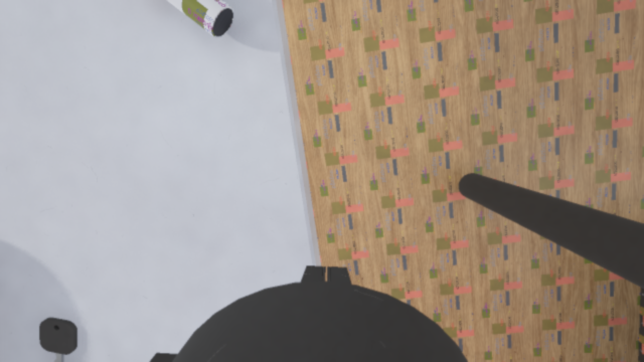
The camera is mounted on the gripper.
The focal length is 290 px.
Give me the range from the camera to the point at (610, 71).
Maybe 922 mm.
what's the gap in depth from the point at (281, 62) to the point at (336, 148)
The point at (336, 148) is 848 mm farther back.
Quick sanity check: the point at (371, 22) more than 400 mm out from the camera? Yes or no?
Yes
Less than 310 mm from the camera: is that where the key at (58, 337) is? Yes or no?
Yes
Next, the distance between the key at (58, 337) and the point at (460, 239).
Around 1089 mm.
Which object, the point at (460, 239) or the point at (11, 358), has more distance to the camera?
The point at (460, 239).
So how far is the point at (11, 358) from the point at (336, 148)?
Approximately 886 mm.
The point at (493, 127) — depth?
The depth is 972 mm.
